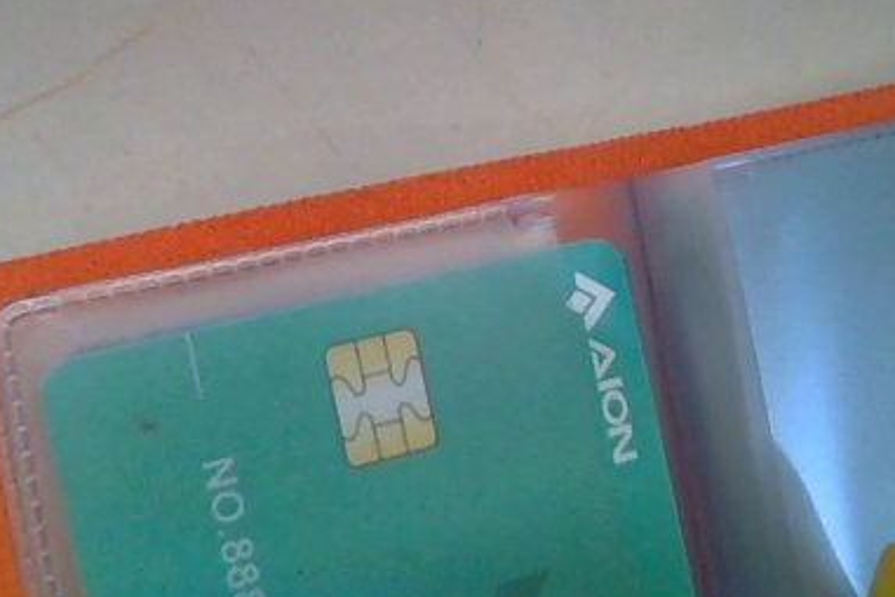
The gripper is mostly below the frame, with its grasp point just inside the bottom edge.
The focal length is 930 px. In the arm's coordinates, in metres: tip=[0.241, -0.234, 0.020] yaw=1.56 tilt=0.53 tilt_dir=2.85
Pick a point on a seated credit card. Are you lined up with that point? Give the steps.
Seated credit card: at (381, 584)
Spot straight below the gripper: (441, 594)
Gap right in the picture ≈ -0.007 m
Gap up in the picture ≈ 0.004 m
Picture right, in the arm's axes = (cos(yaw), sin(yaw)) = (cos(1.56), sin(1.56)) = (0.011, 1.000)
Picture up, in the arm's axes = (-sin(yaw), cos(yaw)) = (-1.000, 0.011)
Move = gap right × picture right + gap up × picture up = -0.007 × (0.011, 1.000) + 0.004 × (-1.000, 0.011) = (-0.004, -0.007) m
Target = tip + move = (0.241, -0.234) + (-0.004, -0.007) = (0.237, -0.241) m
Distance to move = √((-0.004)² + (-0.007)²) = 0.008 m
Lined up (within 0.02 m)? 0.008 < 0.02, so yes
